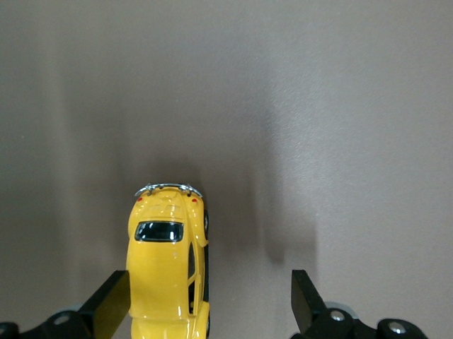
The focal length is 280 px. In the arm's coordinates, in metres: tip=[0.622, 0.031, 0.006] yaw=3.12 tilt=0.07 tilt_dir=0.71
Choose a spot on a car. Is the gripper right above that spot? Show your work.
Car: pixel (168, 265)
Going straight down, the gripper lands at: (214, 263)
Error right in the image ≈ -0.020 m
Error up in the image ≈ 0.016 m
Image right, in the arm's axes = (cos(yaw), sin(yaw)) = (cos(3.12), sin(3.12)) = (-1.000, 0.022)
Image up, in the arm's axes = (-sin(yaw), cos(yaw)) = (-0.022, -1.000)
Move = error right × image right + error up × image up = -0.020 × (-1.000, 0.022) + 0.016 × (-0.022, -1.000) = (0.020, -0.016) m
Target = tip + move = (0.622, 0.031) + (0.020, -0.016) = (0.642, 0.015) m
Distance to move = √(0.020² + (-0.016)²) = 0.026 m
Lined up (within 0.02 m)? 0.026 ≥ 0.02, so no
